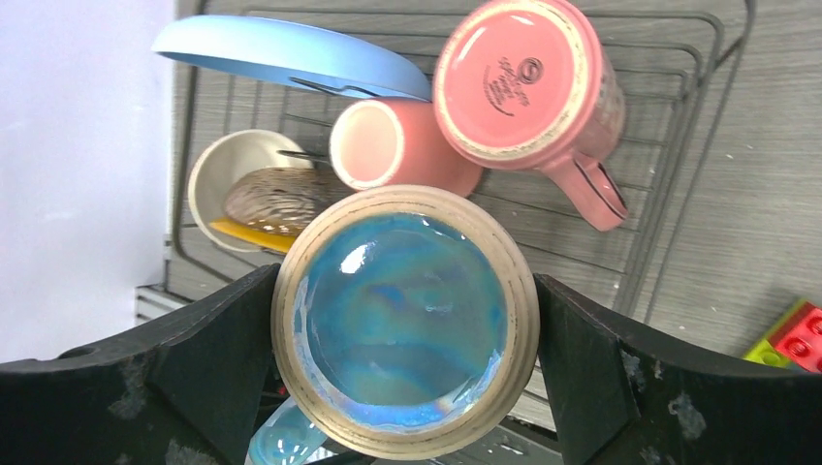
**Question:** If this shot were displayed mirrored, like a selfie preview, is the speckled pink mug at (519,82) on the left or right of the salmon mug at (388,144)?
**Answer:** Left

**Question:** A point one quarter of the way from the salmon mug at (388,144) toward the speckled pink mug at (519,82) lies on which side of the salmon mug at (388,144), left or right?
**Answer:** Right

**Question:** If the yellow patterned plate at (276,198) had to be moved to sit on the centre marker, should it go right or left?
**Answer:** Right

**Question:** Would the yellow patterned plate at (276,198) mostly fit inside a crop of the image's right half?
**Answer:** No

